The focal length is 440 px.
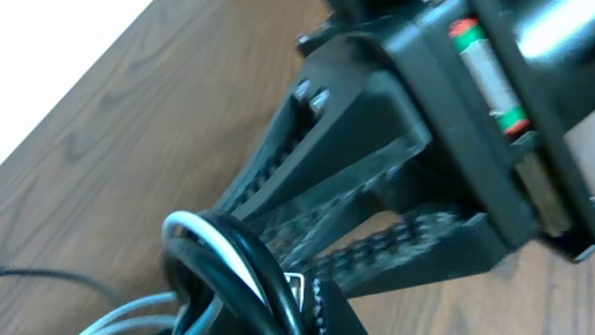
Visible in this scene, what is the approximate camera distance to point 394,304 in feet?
1.183

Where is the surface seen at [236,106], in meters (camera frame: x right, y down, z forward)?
(-0.075, -0.076, 0.534)

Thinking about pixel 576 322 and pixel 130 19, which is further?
pixel 130 19

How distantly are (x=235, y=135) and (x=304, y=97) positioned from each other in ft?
1.237

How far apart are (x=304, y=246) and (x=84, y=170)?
445 mm

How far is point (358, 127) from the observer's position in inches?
3.85

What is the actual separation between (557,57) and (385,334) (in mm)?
287

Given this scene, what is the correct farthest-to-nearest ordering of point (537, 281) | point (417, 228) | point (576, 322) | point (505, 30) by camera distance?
point (537, 281) → point (576, 322) → point (417, 228) → point (505, 30)

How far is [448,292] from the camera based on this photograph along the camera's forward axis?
14.24 inches

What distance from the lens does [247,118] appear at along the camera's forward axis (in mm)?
518

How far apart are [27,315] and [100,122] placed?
246mm

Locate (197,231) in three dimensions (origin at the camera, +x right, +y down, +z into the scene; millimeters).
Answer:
(-21, 13, 92)

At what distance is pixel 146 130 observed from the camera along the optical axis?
0.528m

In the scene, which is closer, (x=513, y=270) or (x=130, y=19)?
(x=513, y=270)

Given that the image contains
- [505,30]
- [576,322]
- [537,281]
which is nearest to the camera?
[505,30]

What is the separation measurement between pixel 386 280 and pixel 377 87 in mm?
55

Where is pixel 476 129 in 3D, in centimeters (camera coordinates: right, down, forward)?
(4.0, -0.9, 9.9)

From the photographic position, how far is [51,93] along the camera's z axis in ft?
1.894

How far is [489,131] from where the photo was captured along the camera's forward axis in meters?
0.101

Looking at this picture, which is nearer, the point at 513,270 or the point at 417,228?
the point at 417,228

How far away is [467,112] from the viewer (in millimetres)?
97

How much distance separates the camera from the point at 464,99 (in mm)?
96

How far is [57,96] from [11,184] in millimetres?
143
